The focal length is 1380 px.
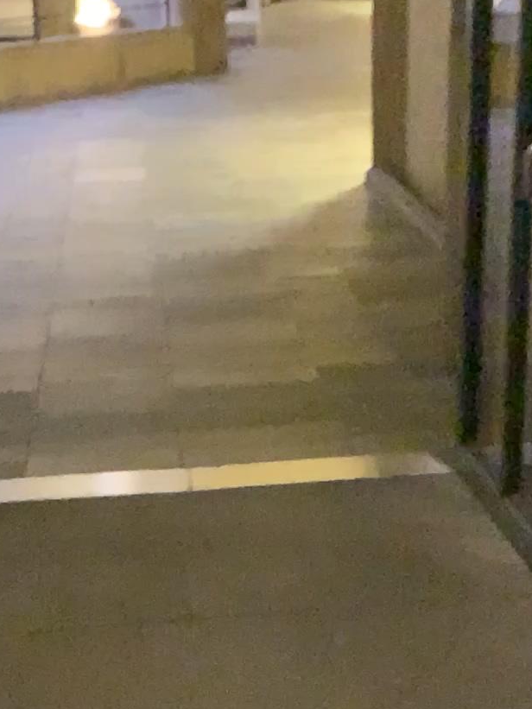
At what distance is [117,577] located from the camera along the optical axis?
3277 mm

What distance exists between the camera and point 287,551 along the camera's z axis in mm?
3388

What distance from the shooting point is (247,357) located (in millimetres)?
4827

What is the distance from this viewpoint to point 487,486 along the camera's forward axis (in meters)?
3.53

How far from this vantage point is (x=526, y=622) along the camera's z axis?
3013mm

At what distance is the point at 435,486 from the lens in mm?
3740

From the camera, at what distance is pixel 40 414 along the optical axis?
4.34 metres

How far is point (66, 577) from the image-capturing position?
3.28 meters
